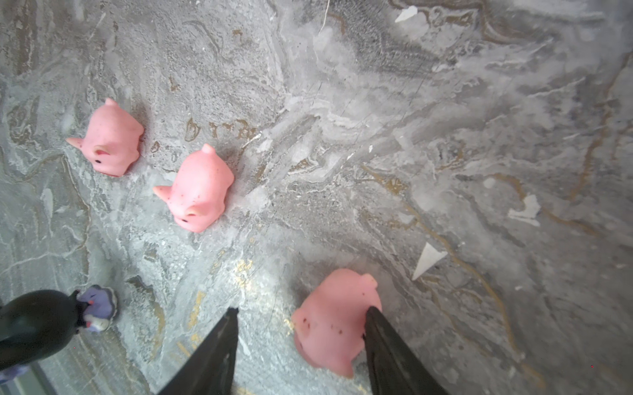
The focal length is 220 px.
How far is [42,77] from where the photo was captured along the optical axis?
224 millimetres

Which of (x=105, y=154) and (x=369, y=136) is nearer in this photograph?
(x=369, y=136)

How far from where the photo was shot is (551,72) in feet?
0.357

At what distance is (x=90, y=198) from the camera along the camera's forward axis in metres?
0.181

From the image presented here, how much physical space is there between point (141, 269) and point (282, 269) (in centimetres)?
10.6

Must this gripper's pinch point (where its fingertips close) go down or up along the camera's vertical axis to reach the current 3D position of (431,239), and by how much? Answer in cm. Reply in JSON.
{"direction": "up", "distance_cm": 2.9}

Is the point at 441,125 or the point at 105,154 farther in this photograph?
the point at 105,154

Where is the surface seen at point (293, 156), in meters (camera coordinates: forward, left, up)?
(0.139, 0.006, 0.022)

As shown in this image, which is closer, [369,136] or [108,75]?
[369,136]

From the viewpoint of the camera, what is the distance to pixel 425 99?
0.123m

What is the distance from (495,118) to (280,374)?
0.559ft

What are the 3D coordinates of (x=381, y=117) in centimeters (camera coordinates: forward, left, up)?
(12.8, -4.5, 4.2)

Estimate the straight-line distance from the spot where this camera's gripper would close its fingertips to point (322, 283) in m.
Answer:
0.017

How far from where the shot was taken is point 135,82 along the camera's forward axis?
18.7cm

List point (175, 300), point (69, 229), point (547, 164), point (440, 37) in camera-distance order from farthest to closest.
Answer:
point (69, 229) > point (175, 300) > point (440, 37) > point (547, 164)

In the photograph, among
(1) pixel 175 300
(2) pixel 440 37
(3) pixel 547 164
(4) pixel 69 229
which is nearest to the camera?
(3) pixel 547 164

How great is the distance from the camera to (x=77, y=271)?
17.3 centimetres

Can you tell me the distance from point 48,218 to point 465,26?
13.20 inches

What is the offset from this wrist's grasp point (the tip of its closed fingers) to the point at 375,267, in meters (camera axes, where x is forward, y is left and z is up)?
(0.022, -0.038, 0.014)

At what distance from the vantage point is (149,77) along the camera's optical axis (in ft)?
0.599

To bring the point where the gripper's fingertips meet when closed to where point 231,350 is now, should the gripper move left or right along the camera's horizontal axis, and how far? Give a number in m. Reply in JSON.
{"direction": "left", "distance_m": 0.023}

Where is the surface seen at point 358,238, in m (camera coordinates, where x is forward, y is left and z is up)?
(0.122, -0.030, -0.023)

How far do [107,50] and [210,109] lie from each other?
0.446 ft

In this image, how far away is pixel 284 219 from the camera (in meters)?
0.135

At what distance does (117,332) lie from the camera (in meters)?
0.155

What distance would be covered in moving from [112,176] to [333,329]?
198 mm

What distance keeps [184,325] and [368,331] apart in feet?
0.385
